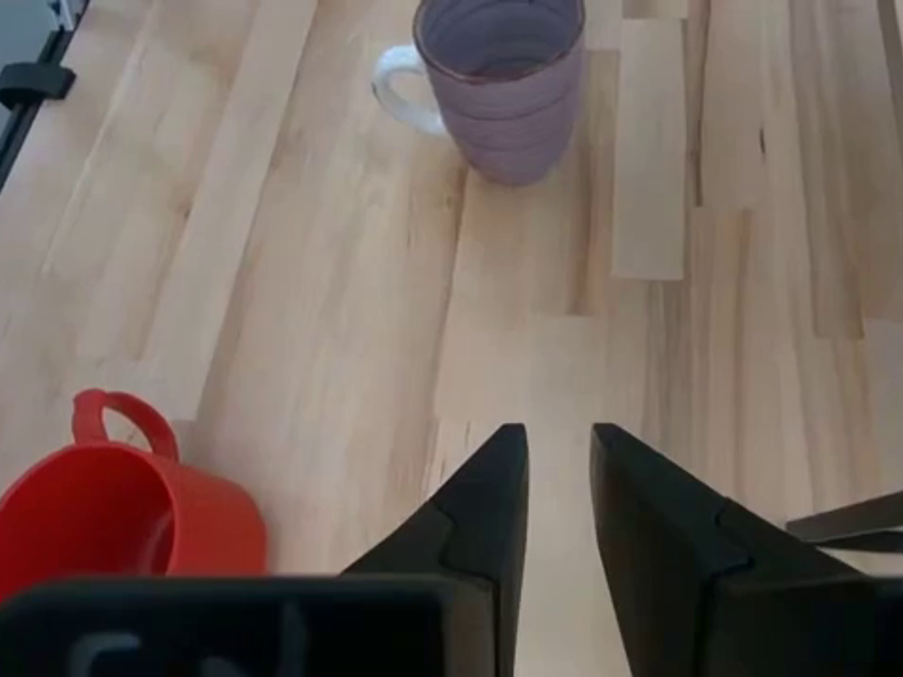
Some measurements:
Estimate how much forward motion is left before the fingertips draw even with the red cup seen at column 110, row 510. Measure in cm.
14.6 centimeters or so.
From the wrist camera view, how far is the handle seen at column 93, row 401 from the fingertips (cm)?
About 25.8 centimeters.
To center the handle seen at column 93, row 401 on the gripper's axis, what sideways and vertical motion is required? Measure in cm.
Aligning the claw with the handle seen at column 93, row 401 in the gripper's frame takes 19.8 centimeters left and 6.6 centimeters down.
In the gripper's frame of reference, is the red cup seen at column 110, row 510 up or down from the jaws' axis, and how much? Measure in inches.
The gripper's vertical error to the red cup seen at column 110, row 510, expressed in its own frame, is 4.8 inches down.
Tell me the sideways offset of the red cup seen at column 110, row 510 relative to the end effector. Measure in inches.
For the red cup seen at column 110, row 510: 7.9 inches left.
